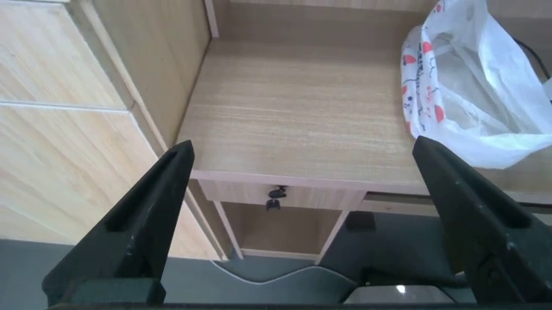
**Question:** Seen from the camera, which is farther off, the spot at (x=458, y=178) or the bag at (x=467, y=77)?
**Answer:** The bag at (x=467, y=77)

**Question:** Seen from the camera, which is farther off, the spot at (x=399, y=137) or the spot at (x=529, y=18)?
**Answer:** The spot at (x=529, y=18)

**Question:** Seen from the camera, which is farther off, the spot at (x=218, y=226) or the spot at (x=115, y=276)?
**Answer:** The spot at (x=218, y=226)

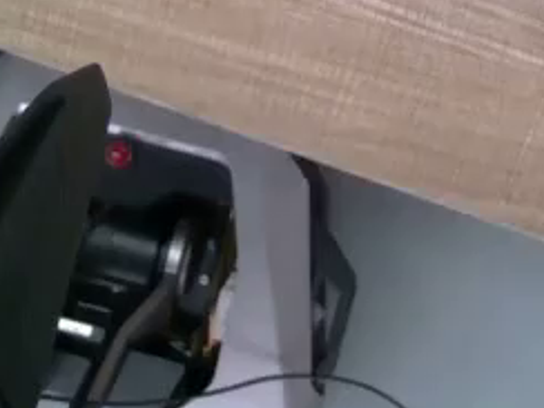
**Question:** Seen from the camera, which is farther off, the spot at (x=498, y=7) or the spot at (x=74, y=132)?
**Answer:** The spot at (x=498, y=7)

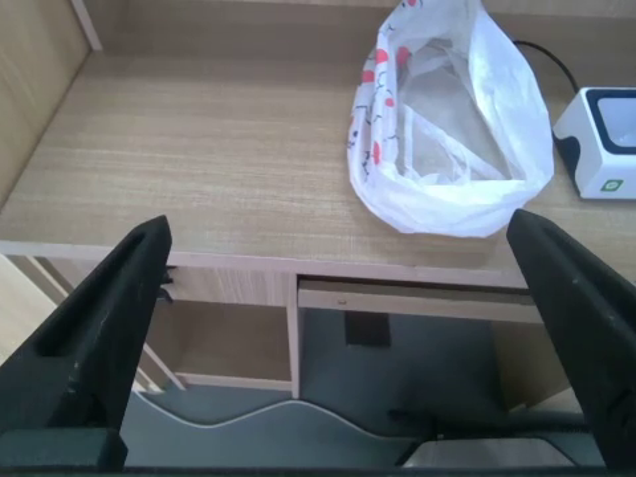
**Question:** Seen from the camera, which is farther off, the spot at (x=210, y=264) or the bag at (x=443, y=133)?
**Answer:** The bag at (x=443, y=133)

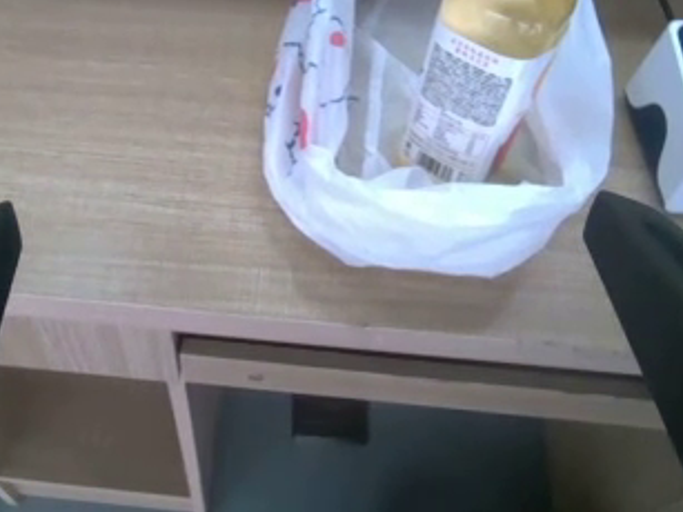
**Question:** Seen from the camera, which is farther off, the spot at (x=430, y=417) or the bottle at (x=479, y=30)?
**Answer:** The spot at (x=430, y=417)

